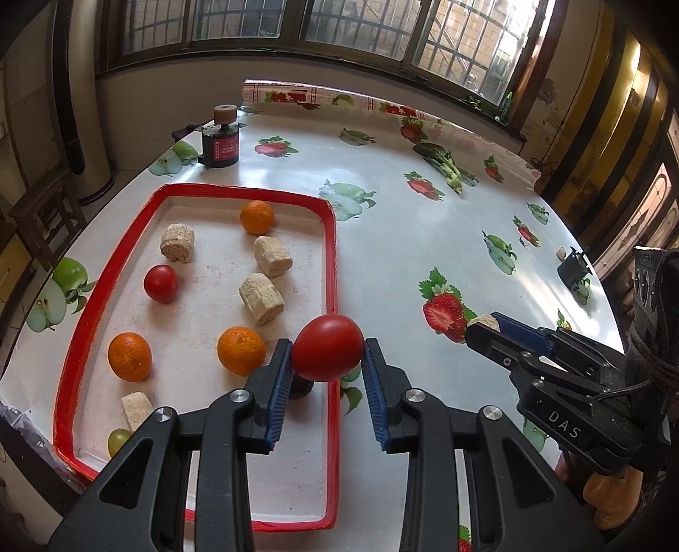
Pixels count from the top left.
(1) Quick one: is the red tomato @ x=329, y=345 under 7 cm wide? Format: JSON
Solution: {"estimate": true}
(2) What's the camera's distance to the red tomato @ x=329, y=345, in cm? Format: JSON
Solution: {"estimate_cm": 10.6}
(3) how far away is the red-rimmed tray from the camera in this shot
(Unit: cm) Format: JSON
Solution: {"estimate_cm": 19.3}
